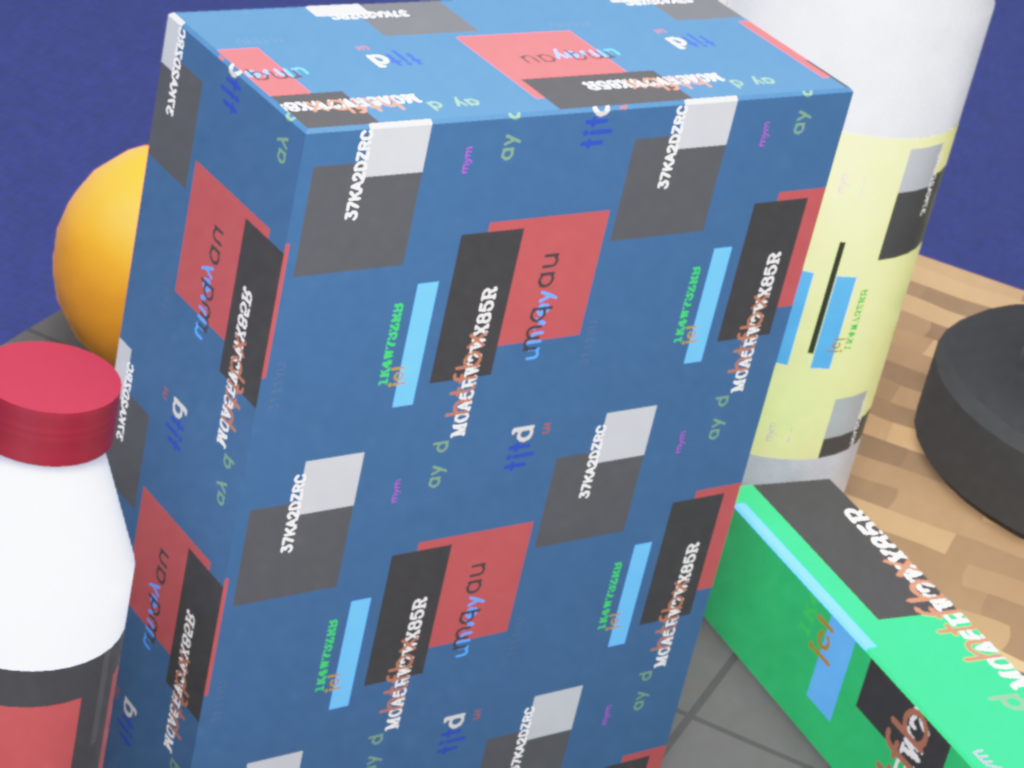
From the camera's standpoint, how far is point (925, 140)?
0.769 m

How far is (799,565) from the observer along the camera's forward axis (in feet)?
2.482

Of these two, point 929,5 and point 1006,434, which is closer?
point 929,5

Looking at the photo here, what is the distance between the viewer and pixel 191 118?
57.5cm

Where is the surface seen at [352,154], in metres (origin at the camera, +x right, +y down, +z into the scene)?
(-0.033, -0.048, 0.546)

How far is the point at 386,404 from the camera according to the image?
588 mm

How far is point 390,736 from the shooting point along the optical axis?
64.7 centimetres

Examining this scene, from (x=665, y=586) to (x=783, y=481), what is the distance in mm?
147

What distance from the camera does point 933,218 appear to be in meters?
2.994

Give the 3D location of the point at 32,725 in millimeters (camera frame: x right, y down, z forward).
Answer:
(-104, 74, 569)

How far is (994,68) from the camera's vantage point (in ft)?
11.438

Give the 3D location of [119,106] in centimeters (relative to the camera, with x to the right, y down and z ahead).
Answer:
(-41.9, -29.6, 280.5)

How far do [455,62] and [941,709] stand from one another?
23.7 cm

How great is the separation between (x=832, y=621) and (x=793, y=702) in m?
0.033

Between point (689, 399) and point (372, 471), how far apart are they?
9.2 centimetres

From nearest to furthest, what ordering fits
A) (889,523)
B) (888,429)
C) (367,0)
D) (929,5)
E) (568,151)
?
(568,151), (929,5), (889,523), (888,429), (367,0)

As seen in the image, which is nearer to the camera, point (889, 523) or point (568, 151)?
point (568, 151)

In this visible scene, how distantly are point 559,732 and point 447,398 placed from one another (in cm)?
12.6

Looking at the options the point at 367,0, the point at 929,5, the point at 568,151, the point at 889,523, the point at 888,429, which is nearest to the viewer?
the point at 568,151

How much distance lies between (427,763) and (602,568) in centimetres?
6.6

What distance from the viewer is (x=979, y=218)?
3021 millimetres

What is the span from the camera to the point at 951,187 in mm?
3087

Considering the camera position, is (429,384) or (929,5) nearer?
(429,384)
